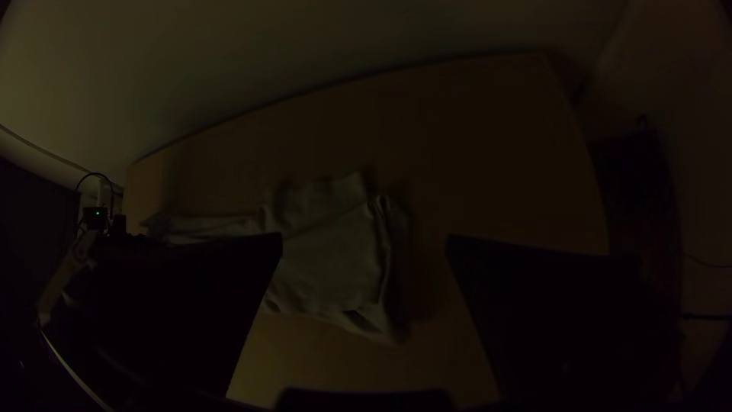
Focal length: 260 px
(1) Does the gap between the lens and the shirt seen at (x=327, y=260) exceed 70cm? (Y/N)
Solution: N
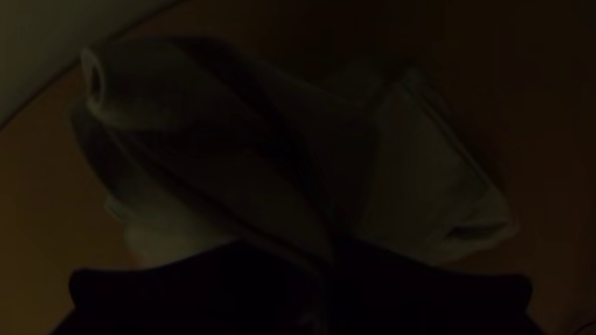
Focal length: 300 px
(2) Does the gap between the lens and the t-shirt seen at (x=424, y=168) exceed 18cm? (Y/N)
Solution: Y
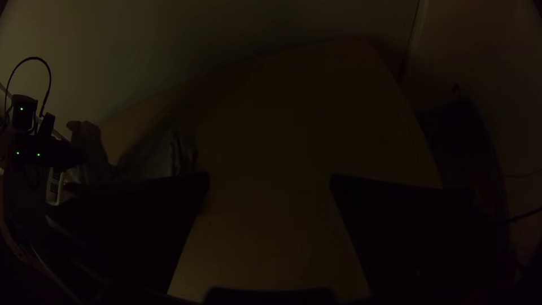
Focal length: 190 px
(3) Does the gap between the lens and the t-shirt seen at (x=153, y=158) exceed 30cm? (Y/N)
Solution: Y
